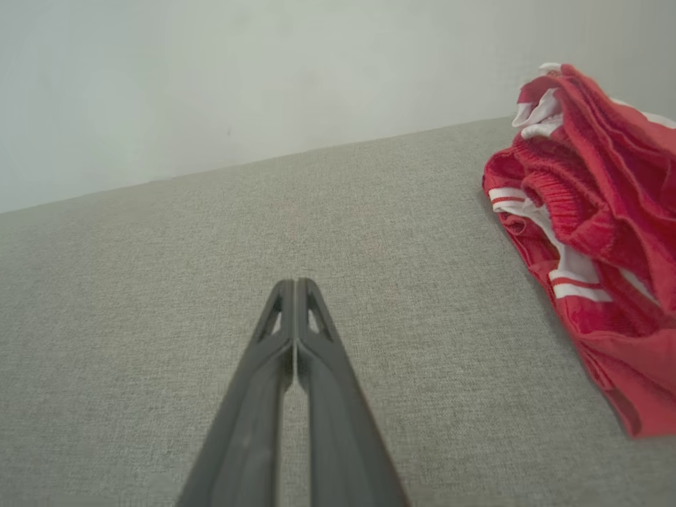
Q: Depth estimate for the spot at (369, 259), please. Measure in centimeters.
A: 23.2 centimeters
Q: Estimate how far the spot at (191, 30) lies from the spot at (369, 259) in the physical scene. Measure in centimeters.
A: 48.9 centimeters
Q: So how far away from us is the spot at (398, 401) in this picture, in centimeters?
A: 15.9 centimeters
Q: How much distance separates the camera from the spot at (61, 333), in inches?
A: 8.5 inches
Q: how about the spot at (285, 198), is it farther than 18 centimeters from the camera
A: yes
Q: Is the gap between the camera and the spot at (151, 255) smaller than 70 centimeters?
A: yes
